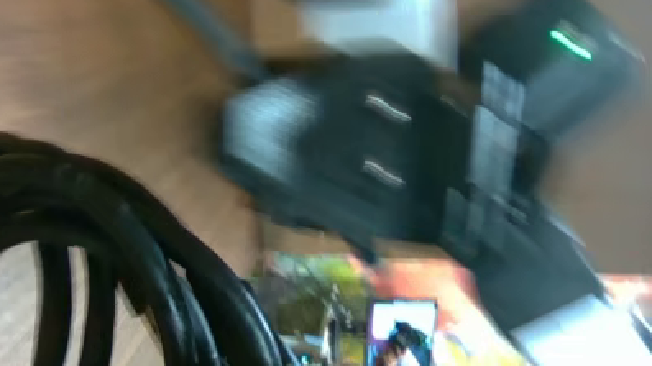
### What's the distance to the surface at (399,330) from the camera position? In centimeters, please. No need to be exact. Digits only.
247

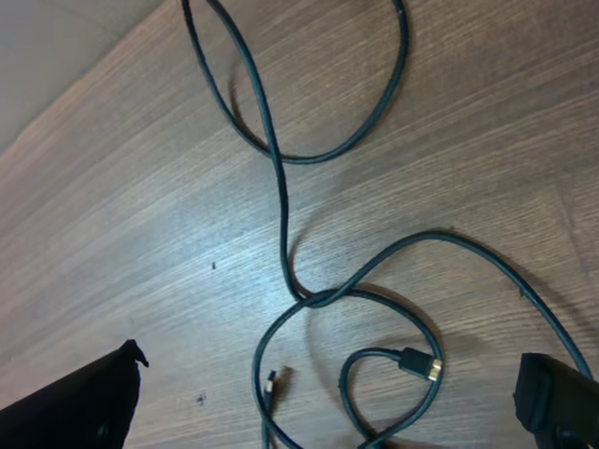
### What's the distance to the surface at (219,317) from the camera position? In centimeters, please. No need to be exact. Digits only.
36

